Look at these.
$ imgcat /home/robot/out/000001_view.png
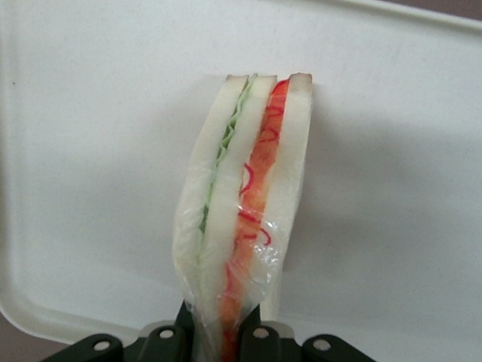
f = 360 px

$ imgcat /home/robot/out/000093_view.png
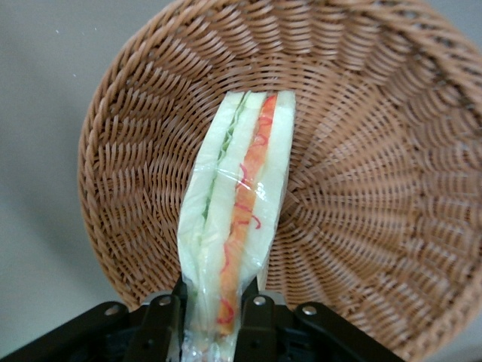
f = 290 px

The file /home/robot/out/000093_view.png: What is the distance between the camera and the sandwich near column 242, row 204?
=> 15.0 cm
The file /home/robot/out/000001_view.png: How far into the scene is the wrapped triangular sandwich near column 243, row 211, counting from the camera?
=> 12.8 cm
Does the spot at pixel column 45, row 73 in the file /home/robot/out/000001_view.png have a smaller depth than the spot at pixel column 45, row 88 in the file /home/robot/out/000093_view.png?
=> yes
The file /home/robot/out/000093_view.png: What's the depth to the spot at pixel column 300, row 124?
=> 21.7 cm
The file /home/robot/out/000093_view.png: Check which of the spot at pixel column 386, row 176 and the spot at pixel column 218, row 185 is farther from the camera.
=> the spot at pixel column 386, row 176
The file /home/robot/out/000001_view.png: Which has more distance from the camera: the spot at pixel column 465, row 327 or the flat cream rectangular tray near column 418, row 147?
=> the spot at pixel column 465, row 327
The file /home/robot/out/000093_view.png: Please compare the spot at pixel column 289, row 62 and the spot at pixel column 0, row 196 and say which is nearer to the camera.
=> the spot at pixel column 289, row 62
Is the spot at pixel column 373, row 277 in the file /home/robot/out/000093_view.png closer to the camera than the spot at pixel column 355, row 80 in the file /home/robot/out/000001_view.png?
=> no
